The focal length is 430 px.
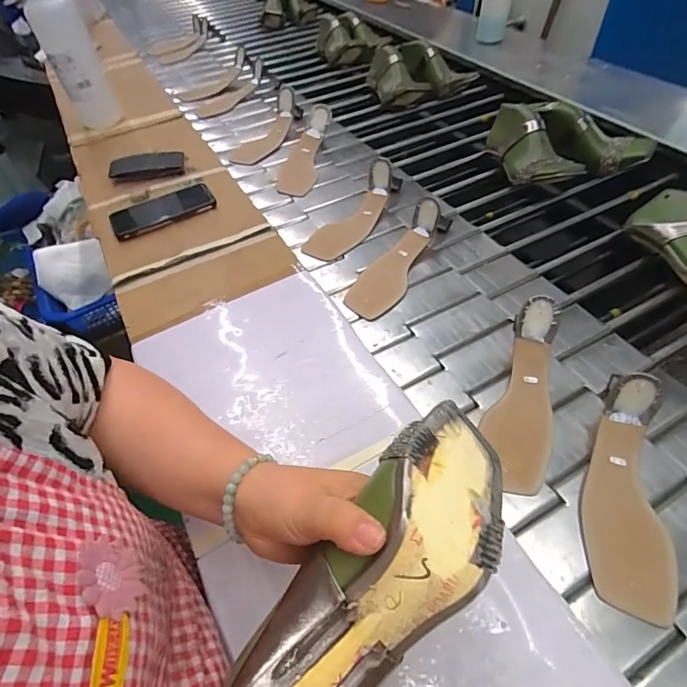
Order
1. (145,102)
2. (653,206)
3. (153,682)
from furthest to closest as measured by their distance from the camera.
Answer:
(145,102), (653,206), (153,682)

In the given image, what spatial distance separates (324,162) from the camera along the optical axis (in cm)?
87.8

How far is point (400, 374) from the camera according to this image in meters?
0.532

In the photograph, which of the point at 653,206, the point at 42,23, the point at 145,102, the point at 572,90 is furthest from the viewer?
the point at 145,102

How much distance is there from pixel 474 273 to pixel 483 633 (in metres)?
0.463

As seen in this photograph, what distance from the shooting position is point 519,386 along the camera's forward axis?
499 mm

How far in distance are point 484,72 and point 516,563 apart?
109.2 cm

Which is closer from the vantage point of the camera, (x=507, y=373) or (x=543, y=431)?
(x=543, y=431)

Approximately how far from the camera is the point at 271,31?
58.92 inches

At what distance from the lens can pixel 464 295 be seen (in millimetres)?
612

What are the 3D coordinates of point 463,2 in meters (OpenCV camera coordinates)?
(0.435, -1.242, 1.548)

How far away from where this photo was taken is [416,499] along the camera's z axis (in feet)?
0.771

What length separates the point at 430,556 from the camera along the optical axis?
22.6 cm

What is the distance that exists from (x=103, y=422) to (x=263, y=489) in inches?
5.41

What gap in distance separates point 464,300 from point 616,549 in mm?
338

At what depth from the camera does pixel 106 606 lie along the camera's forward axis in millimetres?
197

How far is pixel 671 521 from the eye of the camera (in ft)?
1.350

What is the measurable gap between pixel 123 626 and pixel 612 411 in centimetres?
46.6

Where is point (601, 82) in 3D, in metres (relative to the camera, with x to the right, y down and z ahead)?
(0.620, -0.627, 1.023)

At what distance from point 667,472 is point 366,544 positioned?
38.6 cm

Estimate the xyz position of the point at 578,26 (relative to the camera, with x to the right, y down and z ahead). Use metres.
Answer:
(0.714, -0.962, 1.293)

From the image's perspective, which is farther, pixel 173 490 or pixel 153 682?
pixel 173 490
